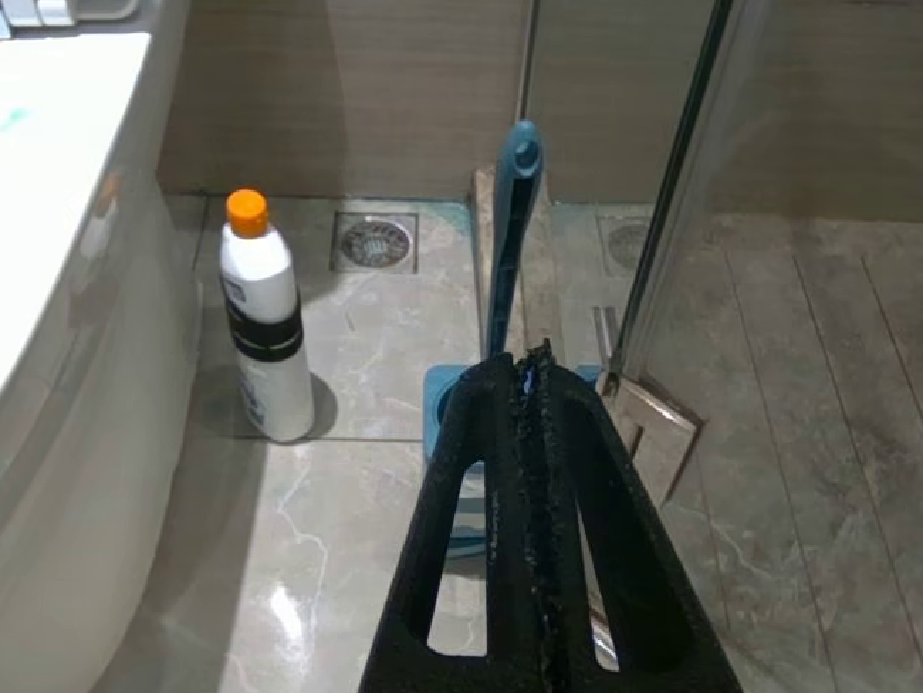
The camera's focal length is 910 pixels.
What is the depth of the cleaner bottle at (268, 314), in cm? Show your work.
Actual size ≈ 6.4 cm
Edges: (228, 321), (302, 309)
Size in pixels = √((302 − 228)² + (321 − 309)²) = 75 px
Depth = focal length × actual size / size in pixels = 910 × 6.4 / 75 = 77.7 cm
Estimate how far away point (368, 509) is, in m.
0.86
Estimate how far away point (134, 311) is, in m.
0.69
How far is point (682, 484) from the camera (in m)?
0.56
